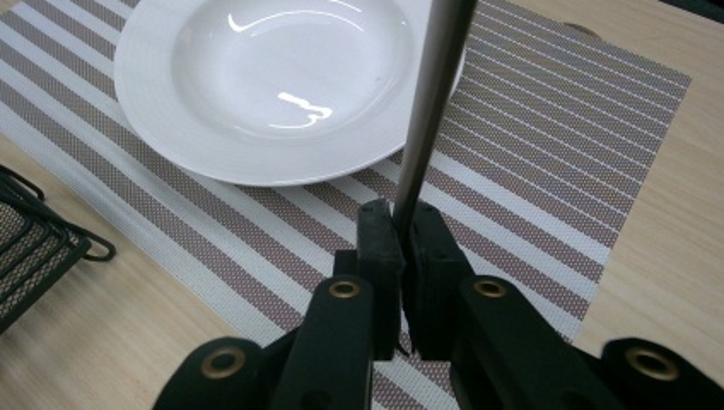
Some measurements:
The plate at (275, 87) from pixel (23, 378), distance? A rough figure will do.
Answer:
205 millimetres
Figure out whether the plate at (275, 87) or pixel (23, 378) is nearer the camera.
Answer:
pixel (23, 378)
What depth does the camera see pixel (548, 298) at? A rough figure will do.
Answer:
191 millimetres
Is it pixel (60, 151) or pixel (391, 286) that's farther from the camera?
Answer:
pixel (60, 151)
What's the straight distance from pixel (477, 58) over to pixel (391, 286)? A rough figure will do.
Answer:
235 millimetres
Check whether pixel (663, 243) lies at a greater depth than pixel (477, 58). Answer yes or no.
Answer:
no
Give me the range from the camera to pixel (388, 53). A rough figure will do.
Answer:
248 millimetres
